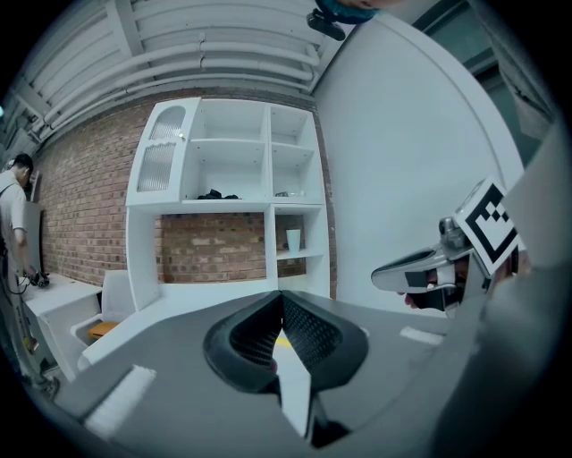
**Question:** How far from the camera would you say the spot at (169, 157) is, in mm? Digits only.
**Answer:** 484

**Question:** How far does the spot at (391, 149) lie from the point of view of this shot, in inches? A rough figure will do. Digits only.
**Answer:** 23

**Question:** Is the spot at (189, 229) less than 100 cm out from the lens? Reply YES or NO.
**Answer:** YES

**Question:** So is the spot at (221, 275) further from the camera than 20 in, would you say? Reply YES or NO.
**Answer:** YES

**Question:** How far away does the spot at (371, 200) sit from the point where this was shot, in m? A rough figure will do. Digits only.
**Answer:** 0.77

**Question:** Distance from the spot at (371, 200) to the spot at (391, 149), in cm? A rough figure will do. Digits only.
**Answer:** 33

